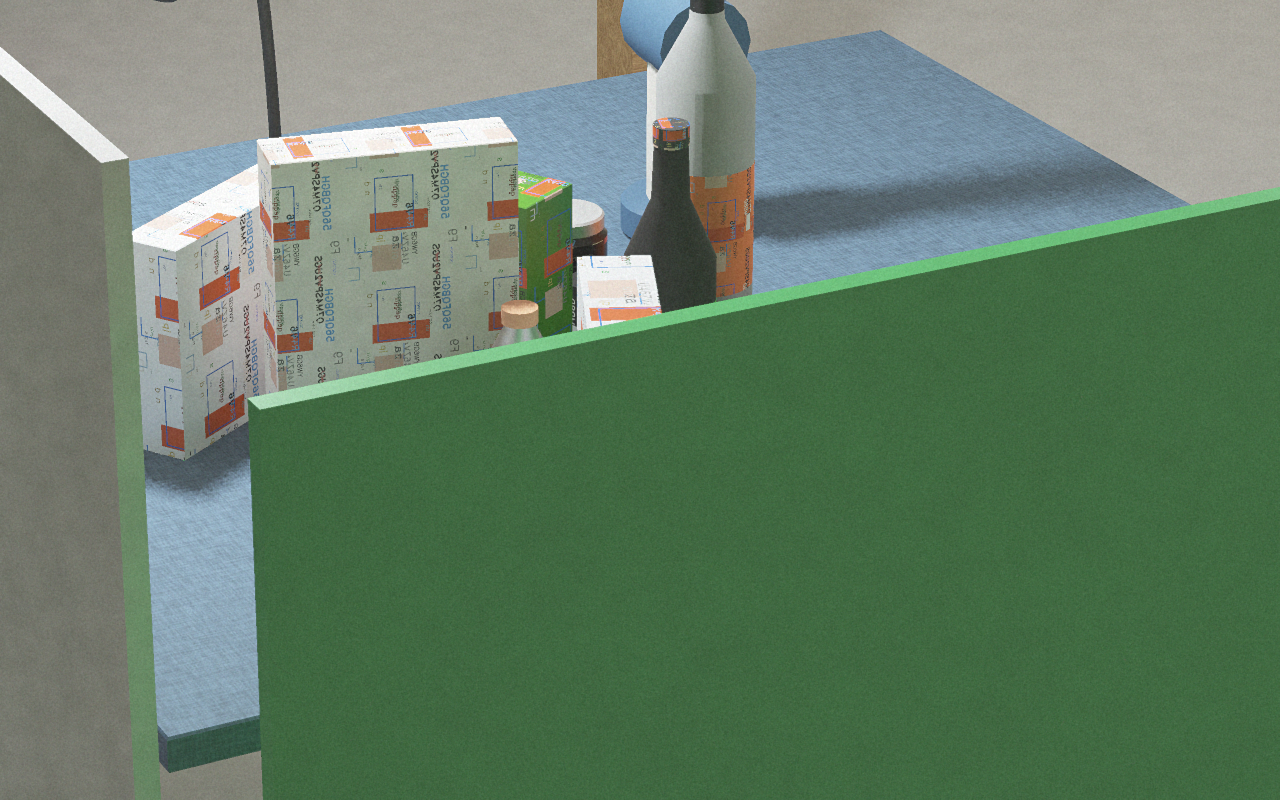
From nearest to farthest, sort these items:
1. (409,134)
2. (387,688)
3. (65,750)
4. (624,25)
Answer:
(387,688), (65,750), (409,134), (624,25)

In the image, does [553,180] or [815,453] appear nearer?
[815,453]

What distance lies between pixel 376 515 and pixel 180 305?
68.2 cm

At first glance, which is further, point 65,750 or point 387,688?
point 65,750

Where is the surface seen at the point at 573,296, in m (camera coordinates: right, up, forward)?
(-0.058, 0.090, 3.498)

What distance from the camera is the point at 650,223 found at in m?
3.234

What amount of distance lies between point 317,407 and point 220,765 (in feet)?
6.333

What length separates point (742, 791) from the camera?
2.889m

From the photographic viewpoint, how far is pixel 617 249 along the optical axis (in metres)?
3.769

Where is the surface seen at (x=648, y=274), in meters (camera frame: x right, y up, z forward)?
(0.007, 0.098, 3.122)

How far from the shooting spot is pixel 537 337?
3238 millimetres

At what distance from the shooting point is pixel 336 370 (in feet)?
10.757

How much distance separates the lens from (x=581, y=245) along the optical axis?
3.537 m

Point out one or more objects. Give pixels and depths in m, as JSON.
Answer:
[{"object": "box", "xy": [385, 247], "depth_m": 3.247}]

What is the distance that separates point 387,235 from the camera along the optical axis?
3243 millimetres

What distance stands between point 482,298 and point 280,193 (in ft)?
0.650

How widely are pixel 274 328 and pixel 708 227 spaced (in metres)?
0.460

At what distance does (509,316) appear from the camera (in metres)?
3.226
